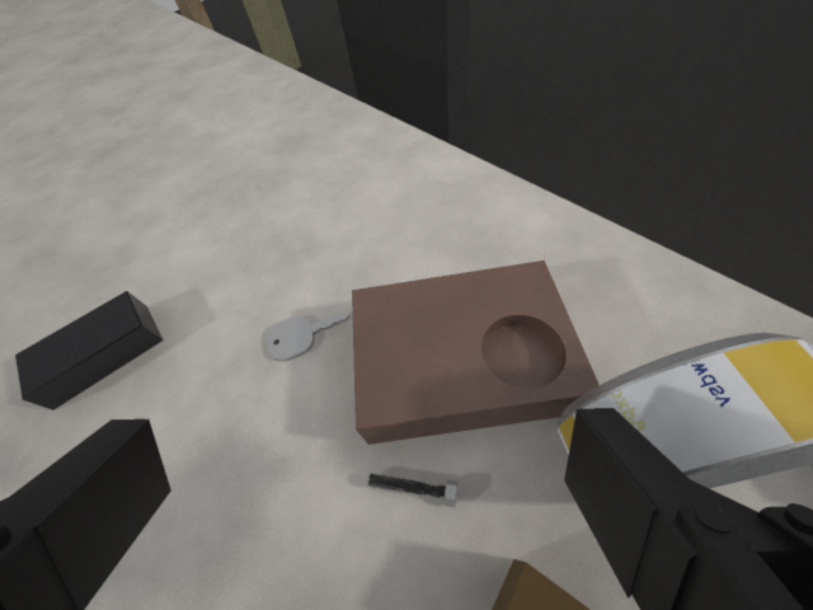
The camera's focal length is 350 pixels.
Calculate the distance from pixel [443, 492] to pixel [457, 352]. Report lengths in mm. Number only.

62

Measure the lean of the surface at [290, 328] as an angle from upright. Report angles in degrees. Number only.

90

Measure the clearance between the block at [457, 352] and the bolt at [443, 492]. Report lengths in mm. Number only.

14

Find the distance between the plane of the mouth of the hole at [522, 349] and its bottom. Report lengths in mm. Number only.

9

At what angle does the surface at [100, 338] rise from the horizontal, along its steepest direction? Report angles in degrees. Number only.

0

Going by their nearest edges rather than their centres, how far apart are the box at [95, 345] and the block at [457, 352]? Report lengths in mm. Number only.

130

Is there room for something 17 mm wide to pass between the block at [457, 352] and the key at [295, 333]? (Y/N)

N

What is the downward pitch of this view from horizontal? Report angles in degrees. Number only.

56

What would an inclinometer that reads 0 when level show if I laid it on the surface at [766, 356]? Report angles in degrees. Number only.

6

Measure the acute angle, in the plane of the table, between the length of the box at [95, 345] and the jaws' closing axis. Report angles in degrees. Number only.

39

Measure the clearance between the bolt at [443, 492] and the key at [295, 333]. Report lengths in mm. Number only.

80

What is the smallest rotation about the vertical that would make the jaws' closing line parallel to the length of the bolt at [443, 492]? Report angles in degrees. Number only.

10

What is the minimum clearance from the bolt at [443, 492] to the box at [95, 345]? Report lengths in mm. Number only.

162

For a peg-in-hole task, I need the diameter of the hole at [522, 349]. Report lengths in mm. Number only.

39

